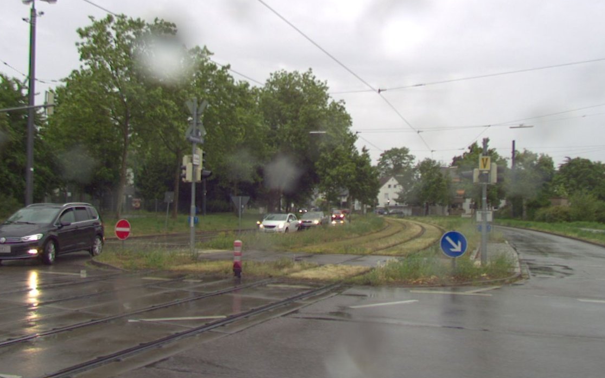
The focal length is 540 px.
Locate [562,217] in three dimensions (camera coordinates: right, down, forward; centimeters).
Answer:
(2894, 310, 6265)

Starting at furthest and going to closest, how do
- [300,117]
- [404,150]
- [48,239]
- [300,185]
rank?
[300,185]
[300,117]
[48,239]
[404,150]

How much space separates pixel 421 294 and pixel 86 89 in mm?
26977

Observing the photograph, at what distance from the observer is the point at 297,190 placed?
75.3m

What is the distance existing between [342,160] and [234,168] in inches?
764

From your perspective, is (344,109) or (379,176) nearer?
(379,176)

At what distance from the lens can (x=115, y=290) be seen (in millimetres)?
15836

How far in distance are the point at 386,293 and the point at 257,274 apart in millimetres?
3043

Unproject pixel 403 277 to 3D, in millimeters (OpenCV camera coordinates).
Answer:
(2271, 1956, 12436)

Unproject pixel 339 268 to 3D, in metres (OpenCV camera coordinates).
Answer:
(0.99, 2.11, 14.96)

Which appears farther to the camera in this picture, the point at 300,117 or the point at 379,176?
the point at 300,117

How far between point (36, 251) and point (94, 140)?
99.1 feet

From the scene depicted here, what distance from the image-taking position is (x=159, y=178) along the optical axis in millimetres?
55384

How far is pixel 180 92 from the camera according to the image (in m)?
32.6

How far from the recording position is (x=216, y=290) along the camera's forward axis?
39.1ft

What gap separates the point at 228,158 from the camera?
5214 cm

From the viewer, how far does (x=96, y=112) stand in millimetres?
30695

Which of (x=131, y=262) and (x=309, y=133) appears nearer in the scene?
(x=131, y=262)

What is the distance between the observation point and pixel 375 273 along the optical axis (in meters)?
14.0

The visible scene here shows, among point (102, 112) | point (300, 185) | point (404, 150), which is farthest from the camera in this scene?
point (300, 185)

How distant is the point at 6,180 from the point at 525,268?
1296 inches

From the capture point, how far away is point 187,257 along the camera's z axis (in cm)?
1793

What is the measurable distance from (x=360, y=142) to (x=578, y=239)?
16.4 m
